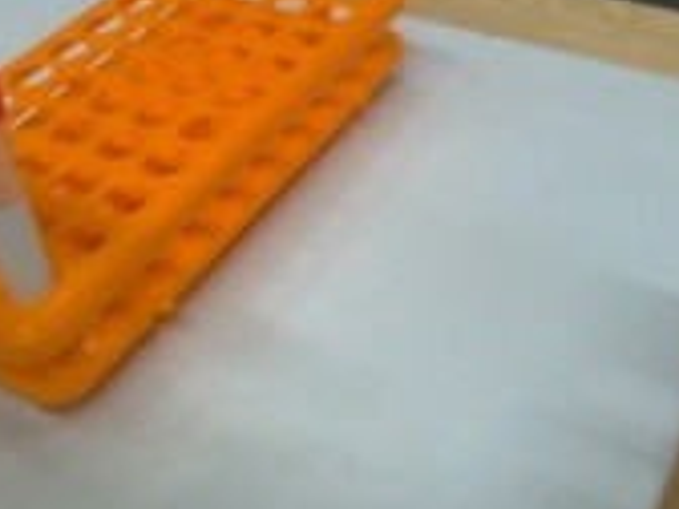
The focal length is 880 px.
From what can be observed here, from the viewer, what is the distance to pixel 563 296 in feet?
1.016

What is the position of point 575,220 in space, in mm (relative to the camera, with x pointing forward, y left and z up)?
(338, -89, 13)

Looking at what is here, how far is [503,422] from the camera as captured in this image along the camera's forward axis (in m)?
0.273

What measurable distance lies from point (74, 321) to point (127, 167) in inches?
2.61

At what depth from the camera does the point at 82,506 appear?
260 mm

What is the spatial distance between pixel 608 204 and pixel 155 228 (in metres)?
0.174

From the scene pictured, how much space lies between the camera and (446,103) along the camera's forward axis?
1.311ft

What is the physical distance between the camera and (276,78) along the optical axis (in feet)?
1.113

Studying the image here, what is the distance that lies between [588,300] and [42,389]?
0.602 feet

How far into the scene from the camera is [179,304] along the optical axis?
319mm

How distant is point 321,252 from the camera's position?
33.4 centimetres

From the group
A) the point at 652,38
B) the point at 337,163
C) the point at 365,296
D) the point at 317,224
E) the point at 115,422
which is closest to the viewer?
the point at 115,422

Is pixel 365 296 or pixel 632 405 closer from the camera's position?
pixel 632 405

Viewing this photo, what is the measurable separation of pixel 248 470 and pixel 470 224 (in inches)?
5.20

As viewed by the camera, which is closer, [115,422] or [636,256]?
[115,422]

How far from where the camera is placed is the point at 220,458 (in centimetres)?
27.0

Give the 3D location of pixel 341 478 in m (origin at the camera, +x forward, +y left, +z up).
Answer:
(0.262, 0.000, -0.067)

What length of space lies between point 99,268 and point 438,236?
13.1 centimetres

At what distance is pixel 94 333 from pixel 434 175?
155 mm

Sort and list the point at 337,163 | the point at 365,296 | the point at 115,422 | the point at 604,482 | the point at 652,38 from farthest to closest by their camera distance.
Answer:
the point at 652,38 > the point at 337,163 > the point at 365,296 > the point at 115,422 > the point at 604,482

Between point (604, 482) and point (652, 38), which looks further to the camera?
point (652, 38)

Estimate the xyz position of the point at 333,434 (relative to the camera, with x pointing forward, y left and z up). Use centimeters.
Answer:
(27.4, 0.2, -5.6)

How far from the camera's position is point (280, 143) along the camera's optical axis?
1.144 ft
